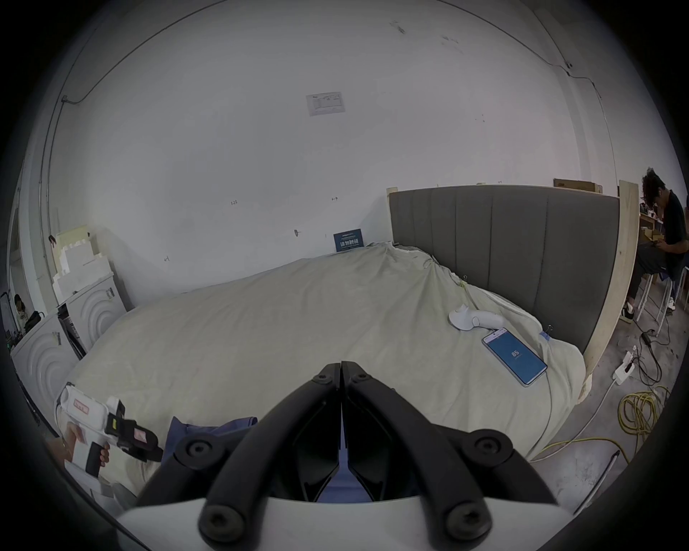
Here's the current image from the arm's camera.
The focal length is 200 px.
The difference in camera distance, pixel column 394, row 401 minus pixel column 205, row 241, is -103.6 cm.
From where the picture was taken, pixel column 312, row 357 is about 43.5 cm away.
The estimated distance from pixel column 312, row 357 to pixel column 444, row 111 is 171.9 cm.
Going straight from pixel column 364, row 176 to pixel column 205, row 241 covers 108.3 cm.
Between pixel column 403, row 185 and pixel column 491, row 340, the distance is 112.7 cm.
